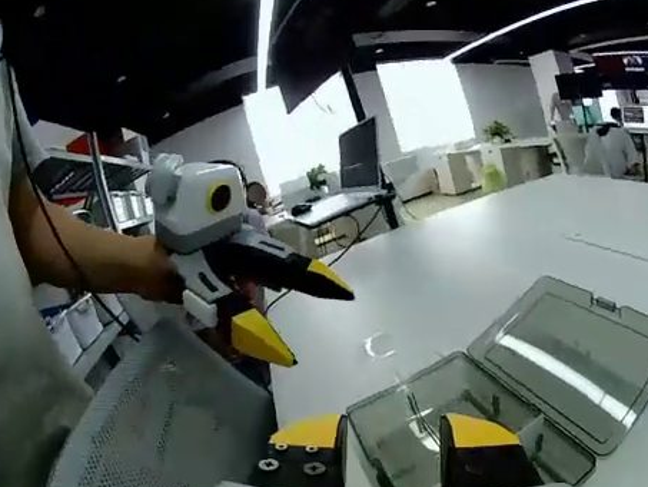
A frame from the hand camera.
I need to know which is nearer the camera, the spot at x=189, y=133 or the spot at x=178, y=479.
spot at x=178, y=479
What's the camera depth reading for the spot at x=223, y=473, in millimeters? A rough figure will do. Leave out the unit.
201
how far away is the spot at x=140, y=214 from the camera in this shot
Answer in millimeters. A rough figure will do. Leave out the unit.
2263
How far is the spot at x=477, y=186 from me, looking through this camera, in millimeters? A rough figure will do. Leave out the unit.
4174
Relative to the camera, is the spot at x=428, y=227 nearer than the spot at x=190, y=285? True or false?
false
